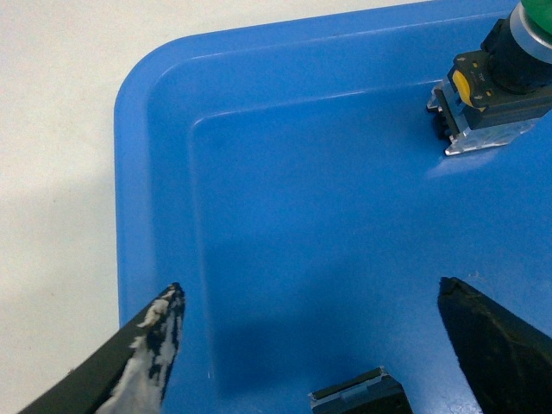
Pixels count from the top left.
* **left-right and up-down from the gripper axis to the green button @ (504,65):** right: 7 centimetres, then up: 5 centimetres
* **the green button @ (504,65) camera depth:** 12 centimetres
